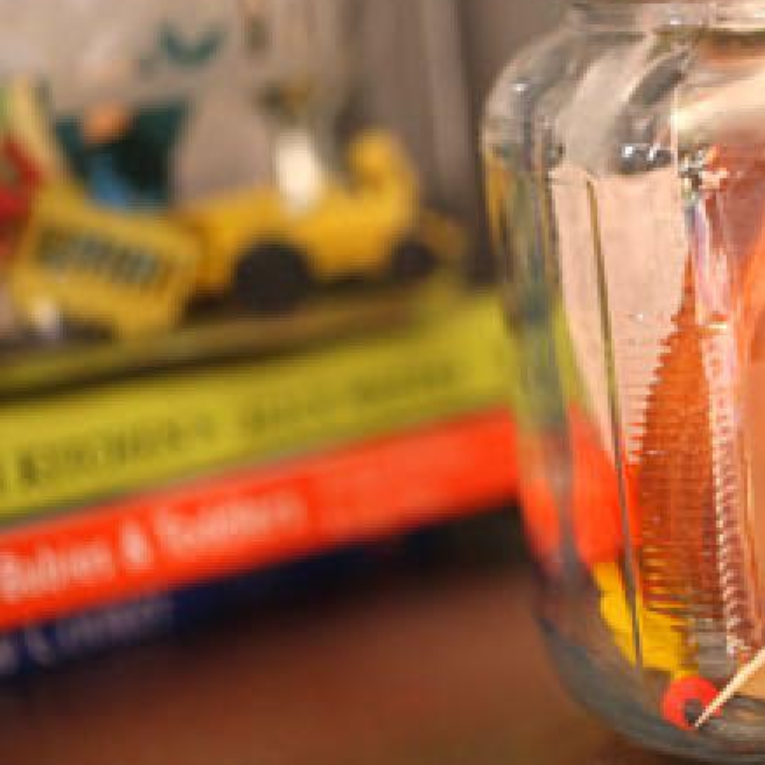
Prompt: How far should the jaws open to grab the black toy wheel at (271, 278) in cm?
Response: Roughly 1.8 centimeters.

